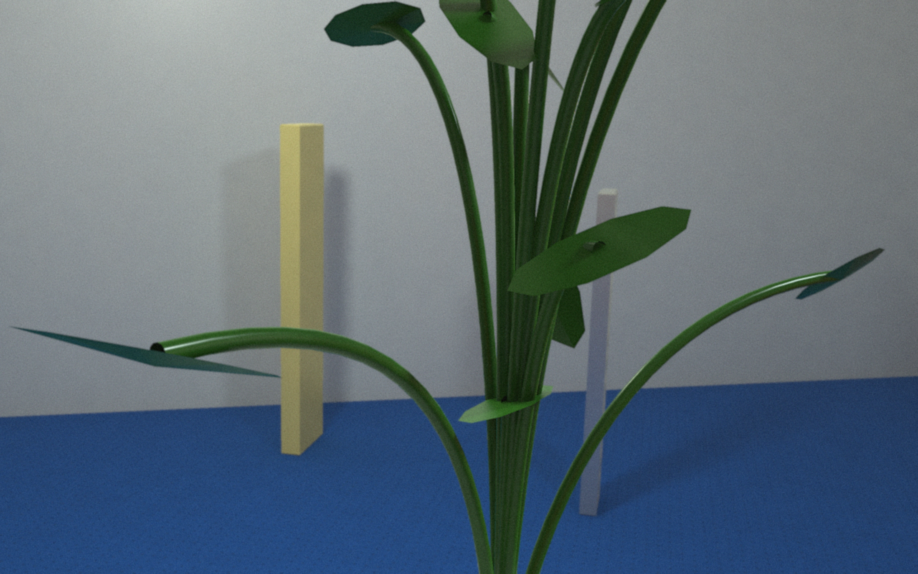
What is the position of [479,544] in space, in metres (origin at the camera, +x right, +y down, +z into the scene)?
(0.005, 0.068, 0.254)

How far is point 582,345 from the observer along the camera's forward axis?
3517mm

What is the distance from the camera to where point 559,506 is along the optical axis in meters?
0.275

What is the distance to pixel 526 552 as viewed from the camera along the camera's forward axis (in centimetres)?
225.6

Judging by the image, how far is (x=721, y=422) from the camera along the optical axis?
3.236 m

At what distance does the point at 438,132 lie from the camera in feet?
10.626

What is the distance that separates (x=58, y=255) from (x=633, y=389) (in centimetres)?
304.4

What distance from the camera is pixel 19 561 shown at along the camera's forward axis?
213.6cm

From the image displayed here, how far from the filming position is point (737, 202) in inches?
140.09

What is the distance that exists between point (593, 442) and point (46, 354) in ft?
10.213

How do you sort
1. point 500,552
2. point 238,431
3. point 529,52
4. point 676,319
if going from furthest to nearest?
point 676,319
point 238,431
point 500,552
point 529,52

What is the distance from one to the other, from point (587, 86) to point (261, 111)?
2.975m

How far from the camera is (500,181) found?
0.245 m

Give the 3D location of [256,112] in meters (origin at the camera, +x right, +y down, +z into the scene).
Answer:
(-0.653, -0.563, 3.084)

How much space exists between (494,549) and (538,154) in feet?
0.369

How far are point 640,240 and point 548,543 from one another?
0.342 ft

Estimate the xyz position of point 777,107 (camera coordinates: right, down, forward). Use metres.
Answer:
(1.171, -0.659, 3.523)

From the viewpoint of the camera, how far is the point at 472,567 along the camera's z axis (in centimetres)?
217.1

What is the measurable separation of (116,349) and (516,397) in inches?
5.06

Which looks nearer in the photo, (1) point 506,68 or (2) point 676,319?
(1) point 506,68

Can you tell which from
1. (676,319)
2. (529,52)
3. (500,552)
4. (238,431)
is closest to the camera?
(529,52)

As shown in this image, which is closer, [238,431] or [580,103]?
[580,103]
